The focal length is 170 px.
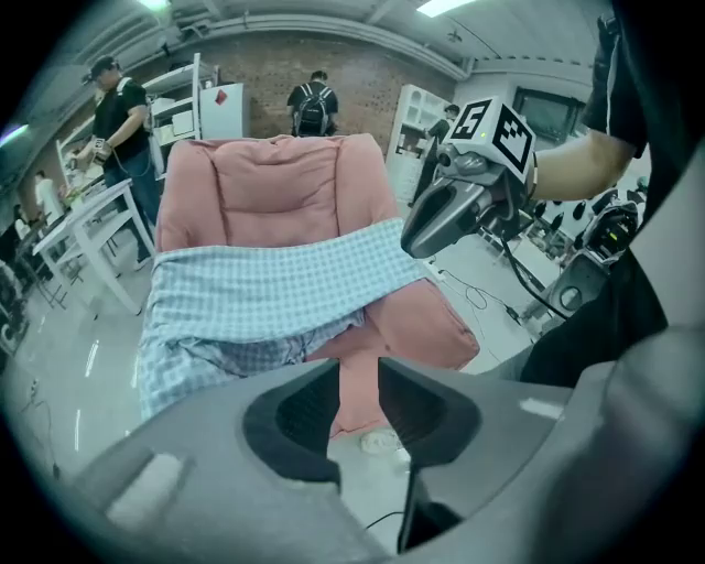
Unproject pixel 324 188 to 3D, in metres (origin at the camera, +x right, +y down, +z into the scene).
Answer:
(-0.096, -0.279, 0.489)

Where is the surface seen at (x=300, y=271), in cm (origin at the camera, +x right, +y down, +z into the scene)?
(-13.7, -1.3, 40.7)

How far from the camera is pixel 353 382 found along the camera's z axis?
1.160 feet

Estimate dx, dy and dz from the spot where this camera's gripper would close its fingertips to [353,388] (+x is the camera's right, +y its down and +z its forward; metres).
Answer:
(-0.012, 0.205, 0.234)

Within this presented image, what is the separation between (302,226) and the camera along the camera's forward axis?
0.49 metres

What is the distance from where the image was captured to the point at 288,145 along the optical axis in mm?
391

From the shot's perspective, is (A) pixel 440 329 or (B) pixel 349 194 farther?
(B) pixel 349 194

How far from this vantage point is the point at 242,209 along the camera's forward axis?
0.41 metres

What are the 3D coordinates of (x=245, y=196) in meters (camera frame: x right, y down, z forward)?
(-0.308, -0.226, 0.395)

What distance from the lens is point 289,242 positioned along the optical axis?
483 mm

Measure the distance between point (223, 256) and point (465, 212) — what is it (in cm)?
45.5

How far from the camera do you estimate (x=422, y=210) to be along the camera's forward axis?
0.659 feet

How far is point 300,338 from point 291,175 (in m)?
0.46

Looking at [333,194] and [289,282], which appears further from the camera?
[333,194]

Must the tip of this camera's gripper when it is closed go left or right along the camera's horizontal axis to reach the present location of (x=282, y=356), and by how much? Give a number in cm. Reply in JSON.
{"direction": "left", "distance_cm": 18.9}

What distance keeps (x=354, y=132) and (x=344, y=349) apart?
3.07 meters

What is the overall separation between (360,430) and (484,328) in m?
1.19

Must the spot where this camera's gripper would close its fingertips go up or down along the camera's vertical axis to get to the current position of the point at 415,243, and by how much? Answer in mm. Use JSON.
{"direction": "up", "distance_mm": 90}

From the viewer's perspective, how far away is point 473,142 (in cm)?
11.6

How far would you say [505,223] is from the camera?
0.15 meters

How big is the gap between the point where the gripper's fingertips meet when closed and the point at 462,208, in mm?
158

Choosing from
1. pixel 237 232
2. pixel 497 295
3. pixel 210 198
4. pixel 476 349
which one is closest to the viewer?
pixel 476 349

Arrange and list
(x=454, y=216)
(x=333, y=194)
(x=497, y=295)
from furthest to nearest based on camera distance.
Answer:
(x=497, y=295), (x=333, y=194), (x=454, y=216)

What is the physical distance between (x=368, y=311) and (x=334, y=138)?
566 mm

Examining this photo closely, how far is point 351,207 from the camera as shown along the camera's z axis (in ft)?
1.58

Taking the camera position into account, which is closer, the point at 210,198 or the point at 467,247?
the point at 210,198
